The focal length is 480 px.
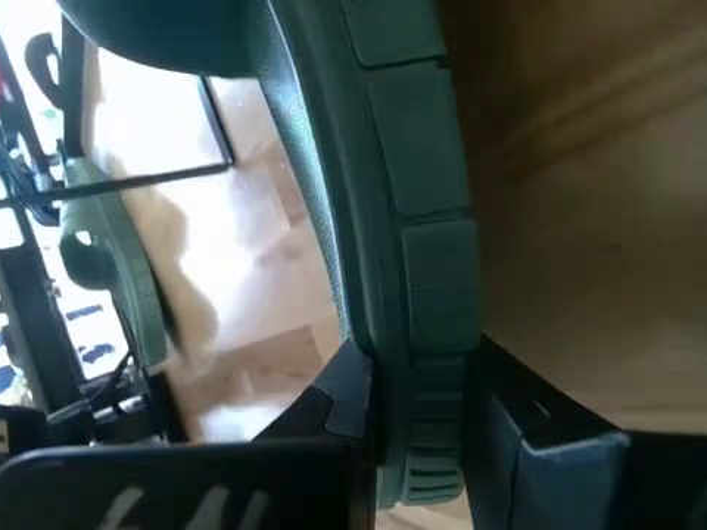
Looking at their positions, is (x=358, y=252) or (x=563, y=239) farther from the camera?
(x=563, y=239)

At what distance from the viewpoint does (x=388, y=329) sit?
3.45 inches

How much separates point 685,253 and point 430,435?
64mm

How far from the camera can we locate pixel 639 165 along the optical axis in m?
0.097

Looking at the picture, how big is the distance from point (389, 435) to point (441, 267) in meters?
0.036

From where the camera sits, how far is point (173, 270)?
43.4cm

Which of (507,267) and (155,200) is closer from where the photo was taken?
(507,267)

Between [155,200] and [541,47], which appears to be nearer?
[541,47]

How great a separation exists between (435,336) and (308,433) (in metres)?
0.035

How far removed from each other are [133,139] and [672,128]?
0.422 metres

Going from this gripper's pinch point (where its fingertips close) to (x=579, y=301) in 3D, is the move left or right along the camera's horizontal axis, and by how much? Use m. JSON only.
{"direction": "right", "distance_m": 0.042}

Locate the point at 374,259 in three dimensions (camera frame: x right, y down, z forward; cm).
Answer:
(0.4, -0.1, 8.4)

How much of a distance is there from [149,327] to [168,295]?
0.036 m

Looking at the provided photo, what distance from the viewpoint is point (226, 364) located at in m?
0.380

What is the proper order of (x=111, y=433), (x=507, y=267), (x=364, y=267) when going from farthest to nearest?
(x=111, y=433) → (x=507, y=267) → (x=364, y=267)

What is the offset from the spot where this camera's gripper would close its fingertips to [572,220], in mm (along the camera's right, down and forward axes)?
(38, -30, 4)

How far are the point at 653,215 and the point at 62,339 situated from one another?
983 millimetres

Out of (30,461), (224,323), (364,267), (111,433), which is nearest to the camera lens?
(30,461)

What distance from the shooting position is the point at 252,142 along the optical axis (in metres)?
0.238

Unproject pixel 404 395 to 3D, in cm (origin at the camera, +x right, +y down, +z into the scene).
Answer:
(1.0, 2.5, 9.1)

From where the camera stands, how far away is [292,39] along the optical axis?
78 mm

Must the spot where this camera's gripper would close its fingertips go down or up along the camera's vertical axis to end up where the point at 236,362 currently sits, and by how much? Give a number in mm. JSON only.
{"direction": "down", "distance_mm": 54}

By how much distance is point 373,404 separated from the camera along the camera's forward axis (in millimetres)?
79

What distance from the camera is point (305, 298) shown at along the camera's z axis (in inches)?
9.38

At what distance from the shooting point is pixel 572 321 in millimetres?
120

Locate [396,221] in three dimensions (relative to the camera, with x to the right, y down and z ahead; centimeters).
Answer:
(0.8, -0.8, 8.3)

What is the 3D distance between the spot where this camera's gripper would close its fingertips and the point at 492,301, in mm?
41
